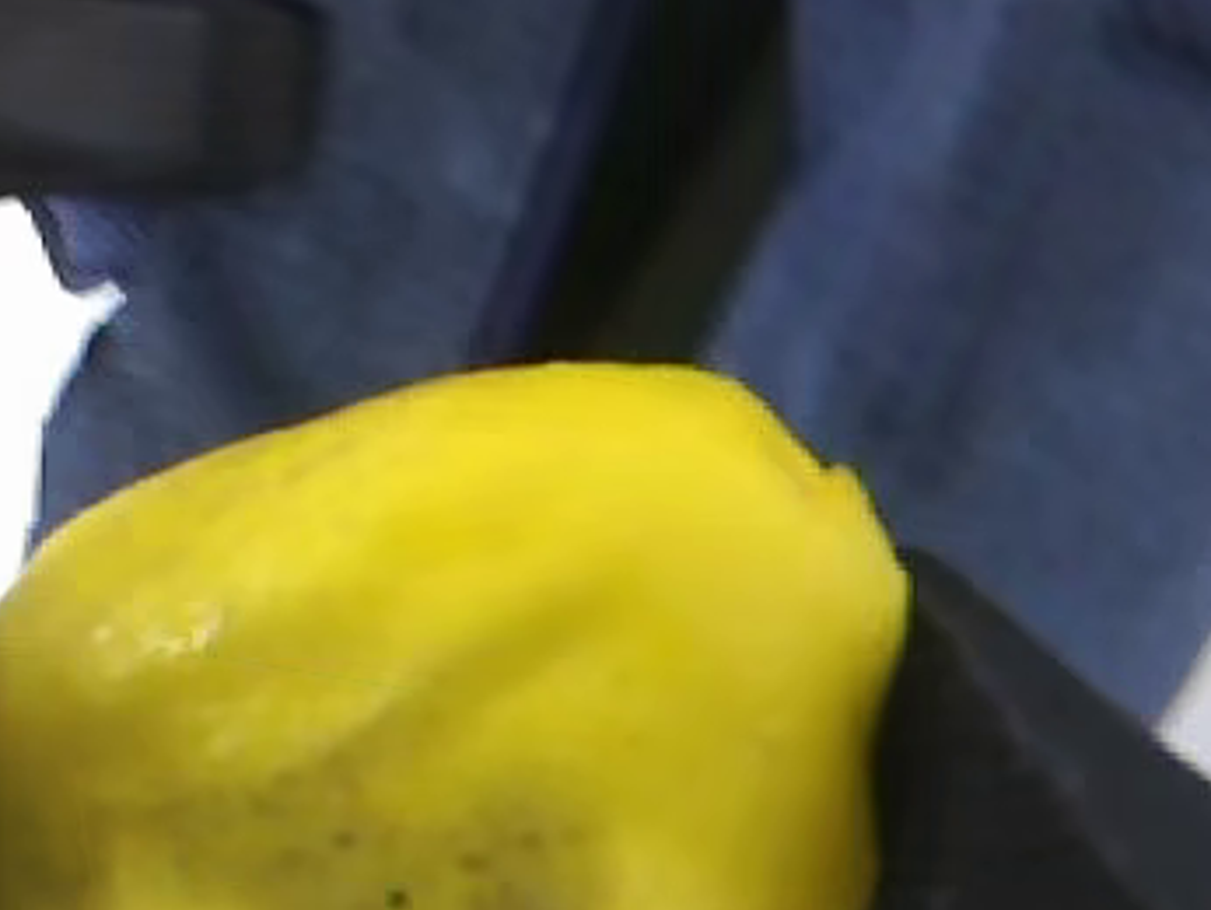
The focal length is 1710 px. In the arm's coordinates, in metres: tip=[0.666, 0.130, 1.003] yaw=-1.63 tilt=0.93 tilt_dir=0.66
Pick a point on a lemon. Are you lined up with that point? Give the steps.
Lemon: at (435, 729)
Spot straight below the gripper: (404, 675)
Offset right in the picture ~ 0.015 m
Offset up in the picture ~ -0.003 m
Picture right, in the arm's axes = (cos(yaw), sin(yaw)) = (cos(-1.63), sin(-1.63)) = (-0.059, -0.998)
Picture up, in the arm's axes = (-sin(yaw), cos(yaw)) = (0.998, -0.059)
Move = offset right * picture right + offset up * picture up = 0.015 * (-0.059, -0.998) + (-0.003) * (0.998, -0.059) = (-0.004, -0.015) m
Target = tip + move = (0.666, 0.130) + (-0.004, -0.015) = (0.662, 0.115) m
Distance to move = sqrt((-0.004)**2 + (-0.015)**2) = 0.016 m
Lined up (within 0.02 m)? 0.016 < 0.02, so yes
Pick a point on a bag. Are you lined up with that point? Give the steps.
Bag: at (943, 61)
Spot straight below the gripper: (404, 675)
Offset right in the picture ~ 0.016 m
Offset up in the picture ~ 0.062 m
Picture right, in the arm's axes = (cos(yaw), sin(yaw)) = (cos(-1.63), sin(-1.63)) = (-0.059, -0.998)
Picture up, in the arm's axes = (-sin(yaw), cos(yaw)) = (0.998, -0.059)
Move = offset right * picture right + offset up * picture up = 0.016 * (-0.059, -0.998) + 0.062 * (0.998, -0.059) = (0.061, -0.020) m
Target = tip + move = (0.666, 0.130) + (0.061, -0.020) = (0.727, 0.110) m
Distance to move = sqrt(0.061**2 + (-0.020)**2) = 0.064 m
Lined up (within 0.02 m)? 0.064 >= 0.02, so no
